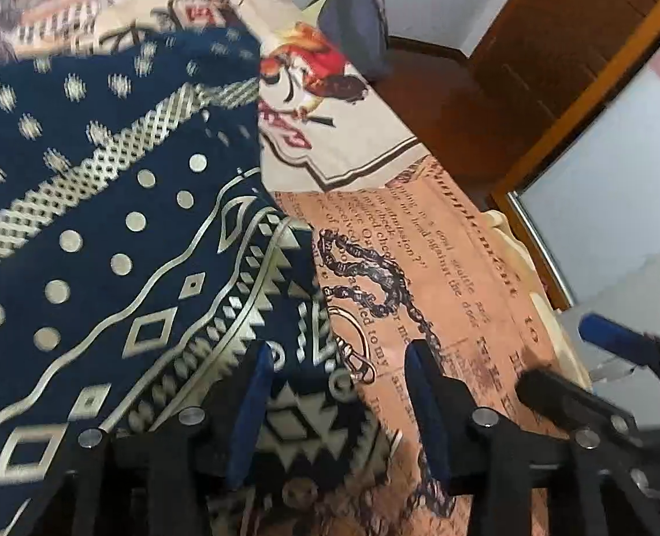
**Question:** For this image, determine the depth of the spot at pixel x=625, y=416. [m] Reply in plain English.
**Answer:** 0.083 meters, roughly.

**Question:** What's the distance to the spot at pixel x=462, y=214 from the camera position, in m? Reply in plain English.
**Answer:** 0.294 meters.

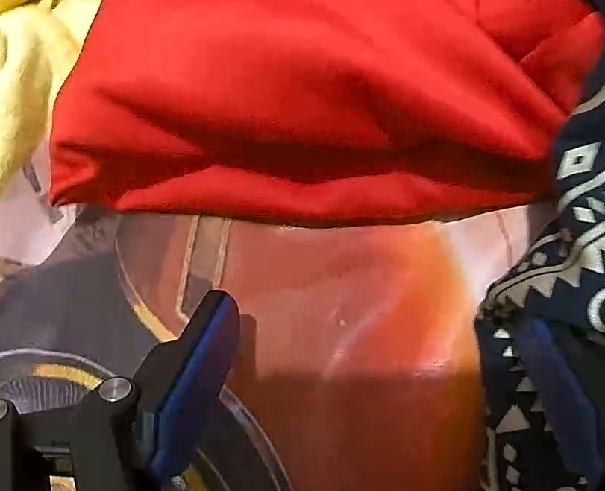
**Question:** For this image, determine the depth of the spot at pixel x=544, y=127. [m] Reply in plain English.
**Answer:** 0.110 meters, roughly.

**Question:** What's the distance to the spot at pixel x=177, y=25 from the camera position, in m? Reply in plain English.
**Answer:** 0.134 meters.

